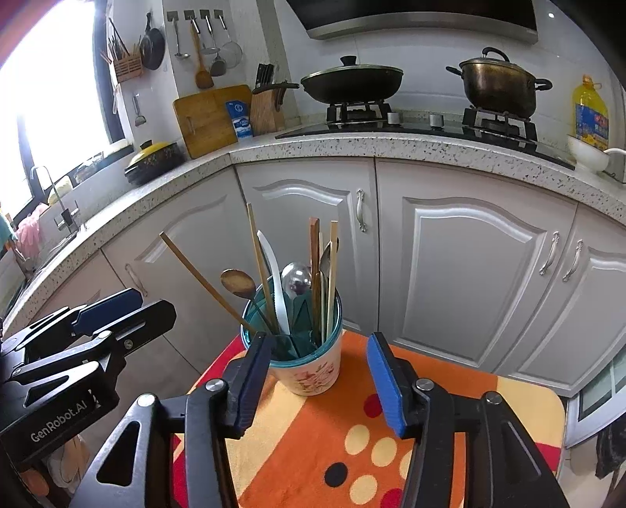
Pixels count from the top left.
- What distance is pixel x=303, y=302 from the camera at?
A: 630 mm
B: 299 mm
C: 142 mm
- B: 299 mm
- Compared with pixel x=184, y=425, is pixel x=187, y=377 farther from the camera?
A: No
B: Yes
- B: Yes
- what is distance between pixel x=137, y=141 and pixel x=174, y=147
A: 605 mm
B: 267 mm
C: 402 mm
- B: 267 mm
- Please report the distance between the lens and pixel x=173, y=109.
A: 1267 mm
B: 345 mm
C: 661 mm
- C: 661 mm
